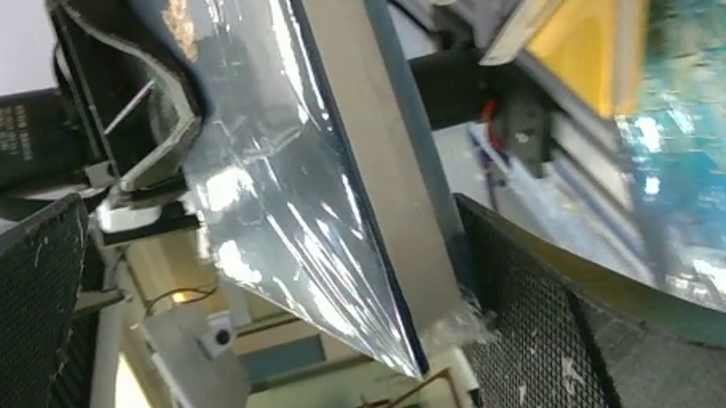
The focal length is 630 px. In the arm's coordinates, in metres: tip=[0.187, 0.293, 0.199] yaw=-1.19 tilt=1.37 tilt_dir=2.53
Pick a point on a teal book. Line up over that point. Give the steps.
Teal book: at (706, 134)
Going straight down, the gripper lands at: (279, 199)
Gap right in the picture ≈ 0.017 m
Gap up in the picture ≈ -0.082 m (measured parallel to the ground, though from here the point appears above the landing spot)
Picture right, in the arm's axes = (cos(yaw), sin(yaw)) = (cos(-1.19), sin(-1.19)) = (0.372, -0.928)
Picture up, in the arm's axes = (-sin(yaw), cos(yaw)) = (0.928, 0.372)
Move = gap right × picture right + gap up × picture up = 0.017 × (0.372, -0.928) + (-0.082) × (0.928, 0.372) = (-0.070, -0.046) m
New position = tip + move = (0.187, 0.293) + (-0.070, -0.046) = (0.117, 0.247) m
Distance to move = √((-0.070)² + (-0.046)²) = 0.084 m
Lined up before the move (within 0.02 m)? 0.084 ≥ 0.02, so no
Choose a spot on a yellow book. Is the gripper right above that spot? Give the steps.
Yellow book: at (591, 39)
Going straight down, the gripper lands at: (279, 199)
Gap right in the picture ≈ -0.030 m (measured parallel to the ground, though from here the point appears right of the landing spot)
Gap up in the picture ≈ -0.092 m (measured parallel to the ground, though from here the point appears above the landing spot)
Picture right, in the arm's axes = (cos(yaw), sin(yaw)) = (cos(-1.19), sin(-1.19)) = (0.372, -0.928)
Picture up, in the arm's axes = (-sin(yaw), cos(yaw)) = (0.928, 0.372)
Move = gap right × picture right + gap up × picture up = -0.030 × (0.372, -0.928) + (-0.092) × (0.928, 0.372) = (-0.097, -0.006) m
New position = tip + move = (0.187, 0.293) + (-0.097, -0.006) = (0.090, 0.287) m
Distance to move = √((-0.097)² + (-0.006)²) = 0.097 m
Lined up (within 0.02 m)? 0.097 ≥ 0.02, so no
